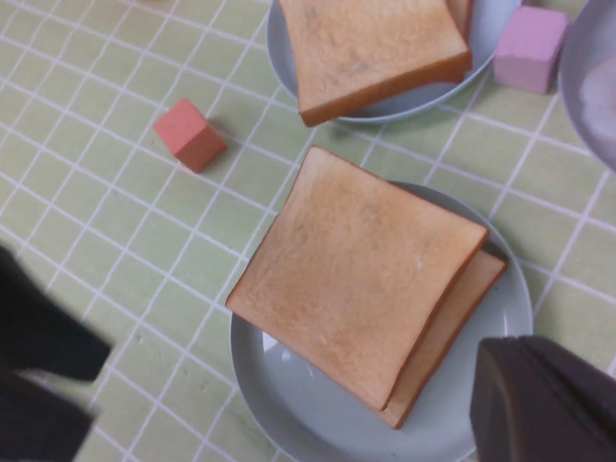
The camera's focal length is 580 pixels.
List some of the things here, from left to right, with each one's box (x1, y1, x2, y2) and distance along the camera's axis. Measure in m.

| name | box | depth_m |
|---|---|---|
| pink cube | [154, 98, 227, 173] | 0.436 |
| toasted bread slice | [226, 147, 488, 411] | 0.338 |
| gray plate | [230, 184, 533, 462] | 0.371 |
| gray plate | [267, 0, 522, 123] | 0.405 |
| toasted bread slice | [281, 0, 472, 126] | 0.402 |
| toasted bread slice | [379, 251, 506, 429] | 0.334 |
| pink cube | [493, 6, 570, 94] | 0.355 |

